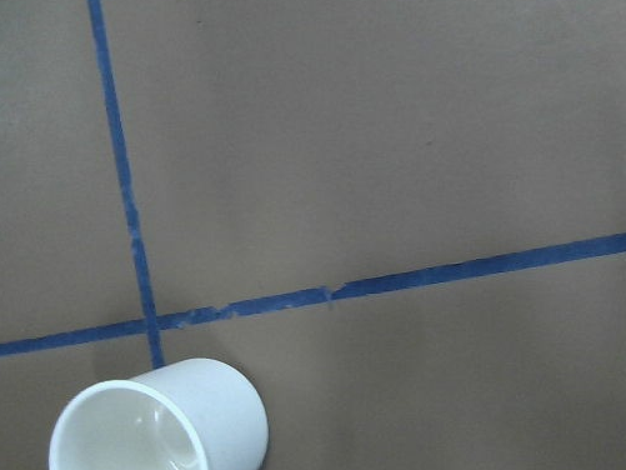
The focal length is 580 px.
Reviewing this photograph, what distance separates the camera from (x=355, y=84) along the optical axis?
34.4 centimetres

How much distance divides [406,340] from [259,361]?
95mm

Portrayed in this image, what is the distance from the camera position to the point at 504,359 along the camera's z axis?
1.033 feet

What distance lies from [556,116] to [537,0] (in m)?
0.064

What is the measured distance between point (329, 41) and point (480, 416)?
0.772 ft

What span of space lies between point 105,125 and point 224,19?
4.25 inches

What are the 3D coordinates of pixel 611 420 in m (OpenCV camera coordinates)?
(0.159, 0.099, 0.297)

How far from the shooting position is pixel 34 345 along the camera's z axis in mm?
417

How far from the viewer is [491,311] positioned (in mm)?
317

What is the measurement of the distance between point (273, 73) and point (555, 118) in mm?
167

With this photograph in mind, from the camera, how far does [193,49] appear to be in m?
0.379

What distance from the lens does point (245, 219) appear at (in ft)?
1.202

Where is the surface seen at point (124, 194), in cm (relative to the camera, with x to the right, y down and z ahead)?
(-12.6, -2.7, 39.5)

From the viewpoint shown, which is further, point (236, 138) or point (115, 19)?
point (115, 19)

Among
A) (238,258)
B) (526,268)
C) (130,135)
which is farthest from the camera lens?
(130,135)

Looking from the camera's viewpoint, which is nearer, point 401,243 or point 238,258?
point 401,243

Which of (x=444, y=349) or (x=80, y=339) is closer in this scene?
(x=444, y=349)

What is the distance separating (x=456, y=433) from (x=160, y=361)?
19.6 centimetres

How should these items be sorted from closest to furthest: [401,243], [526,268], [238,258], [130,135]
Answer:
1. [526,268]
2. [401,243]
3. [238,258]
4. [130,135]

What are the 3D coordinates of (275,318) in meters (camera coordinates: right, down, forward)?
(-0.023, 0.052, 0.359)

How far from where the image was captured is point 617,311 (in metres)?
0.296

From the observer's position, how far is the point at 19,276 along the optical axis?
1.384ft

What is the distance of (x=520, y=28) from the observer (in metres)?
0.314
